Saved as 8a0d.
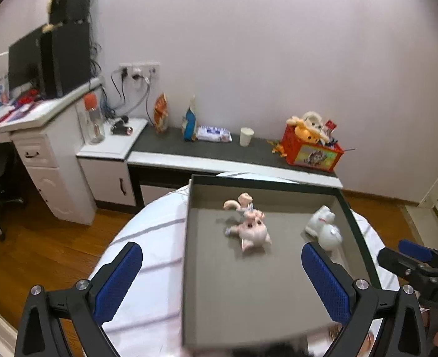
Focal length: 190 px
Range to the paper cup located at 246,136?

103.8 centimeters

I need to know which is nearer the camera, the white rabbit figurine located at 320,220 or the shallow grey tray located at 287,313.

The shallow grey tray

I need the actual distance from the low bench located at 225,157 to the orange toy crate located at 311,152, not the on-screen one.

47.3 centimeters

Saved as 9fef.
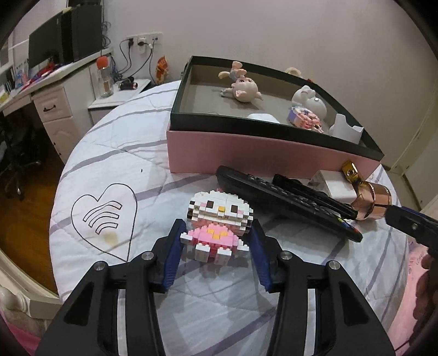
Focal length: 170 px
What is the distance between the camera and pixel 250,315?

8.3 centimeters

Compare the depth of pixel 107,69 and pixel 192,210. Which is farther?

Pixel 107,69

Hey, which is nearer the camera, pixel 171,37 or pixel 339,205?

Pixel 339,205

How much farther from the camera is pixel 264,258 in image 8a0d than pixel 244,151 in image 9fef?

12.6 centimeters

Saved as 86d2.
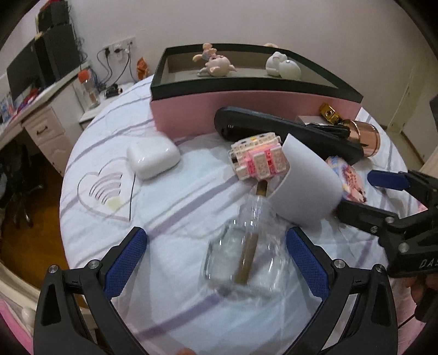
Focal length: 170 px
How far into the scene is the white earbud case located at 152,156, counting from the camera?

12.9 centimeters

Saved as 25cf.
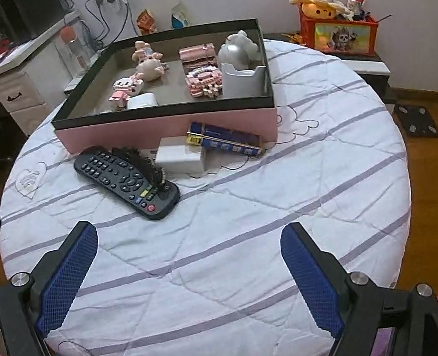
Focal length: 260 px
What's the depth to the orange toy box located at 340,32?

87.3 centimeters

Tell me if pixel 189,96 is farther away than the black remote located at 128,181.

Yes

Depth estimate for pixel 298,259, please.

10.2 centimeters

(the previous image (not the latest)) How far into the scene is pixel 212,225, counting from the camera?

11.2 centimeters

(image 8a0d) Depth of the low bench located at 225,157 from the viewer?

96.6 centimeters

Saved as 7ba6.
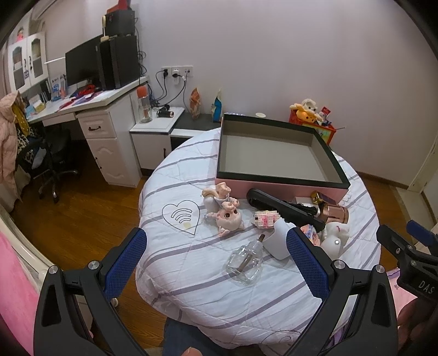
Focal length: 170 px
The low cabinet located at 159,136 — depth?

103.8 centimeters

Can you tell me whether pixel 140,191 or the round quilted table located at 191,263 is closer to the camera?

The round quilted table located at 191,263

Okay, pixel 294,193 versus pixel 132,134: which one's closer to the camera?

Pixel 294,193

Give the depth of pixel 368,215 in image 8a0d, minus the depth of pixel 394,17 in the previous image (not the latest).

47.4 centimeters

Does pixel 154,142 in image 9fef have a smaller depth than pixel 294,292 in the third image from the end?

No

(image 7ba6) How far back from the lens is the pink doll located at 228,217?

24.8 centimeters

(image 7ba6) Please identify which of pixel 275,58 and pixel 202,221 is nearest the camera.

Pixel 202,221

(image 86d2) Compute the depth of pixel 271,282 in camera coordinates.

8.7 centimeters

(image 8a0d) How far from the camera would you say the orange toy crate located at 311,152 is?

96.1 centimeters

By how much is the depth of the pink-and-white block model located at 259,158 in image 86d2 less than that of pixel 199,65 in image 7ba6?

90.6 centimeters

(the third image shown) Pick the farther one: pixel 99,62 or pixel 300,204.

Pixel 99,62

